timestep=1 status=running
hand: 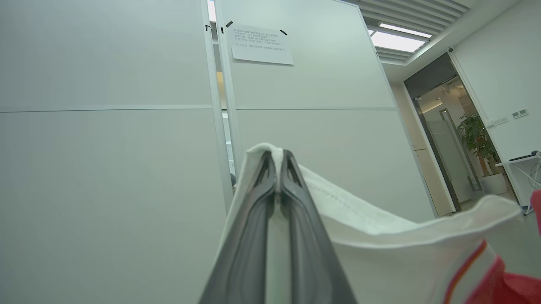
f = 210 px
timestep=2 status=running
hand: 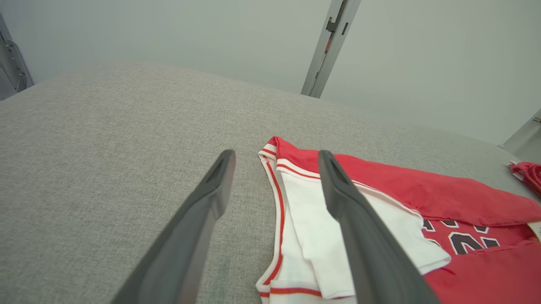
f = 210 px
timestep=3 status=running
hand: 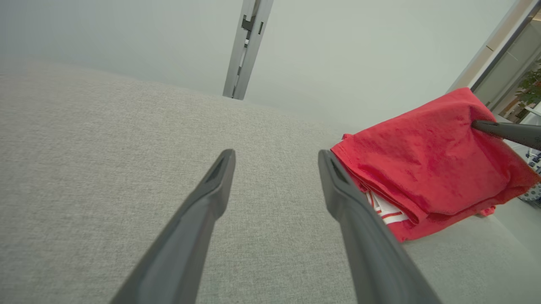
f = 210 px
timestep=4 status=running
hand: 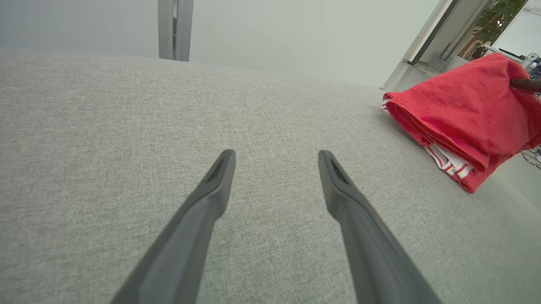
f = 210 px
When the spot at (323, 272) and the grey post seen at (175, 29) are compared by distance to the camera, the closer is the spot at (323, 272).
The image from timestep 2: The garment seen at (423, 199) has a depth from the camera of 240 mm.
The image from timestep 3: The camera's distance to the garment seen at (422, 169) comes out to 276 mm.
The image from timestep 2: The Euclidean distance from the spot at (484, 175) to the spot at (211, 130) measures 463 mm.
